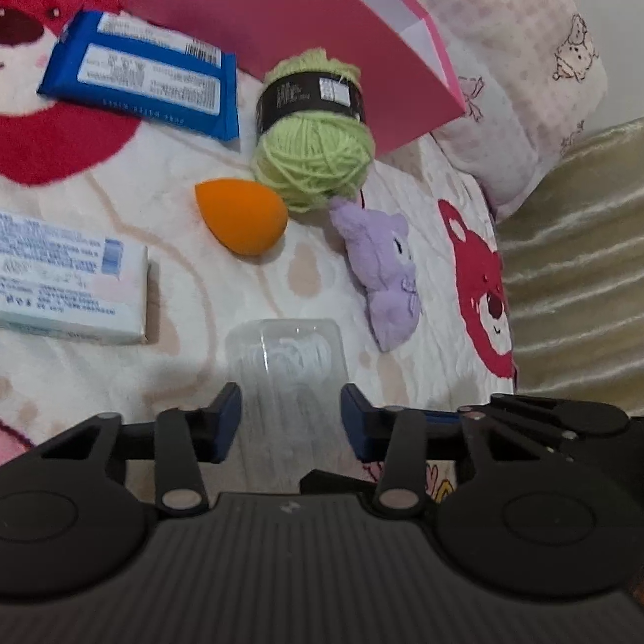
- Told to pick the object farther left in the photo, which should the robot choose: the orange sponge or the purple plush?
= the orange sponge
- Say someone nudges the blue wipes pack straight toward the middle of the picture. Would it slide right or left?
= right
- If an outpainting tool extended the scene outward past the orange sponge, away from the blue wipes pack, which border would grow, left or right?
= right
